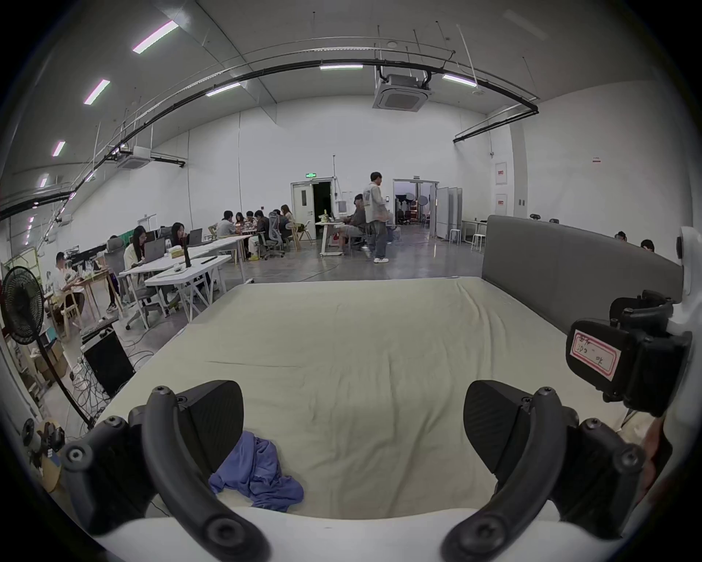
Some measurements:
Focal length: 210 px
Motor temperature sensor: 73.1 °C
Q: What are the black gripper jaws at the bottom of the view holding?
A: Nothing, they're empty.
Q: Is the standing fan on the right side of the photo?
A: No, the standing fan is on the left side.
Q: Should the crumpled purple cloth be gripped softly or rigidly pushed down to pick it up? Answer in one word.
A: Softly
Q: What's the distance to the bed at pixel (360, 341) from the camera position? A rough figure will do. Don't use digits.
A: three feet
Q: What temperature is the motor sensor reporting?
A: 73.1 °C
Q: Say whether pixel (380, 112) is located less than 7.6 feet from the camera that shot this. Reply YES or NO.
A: NO
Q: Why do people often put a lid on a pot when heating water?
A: A lid traps heat, so the water boils faster.
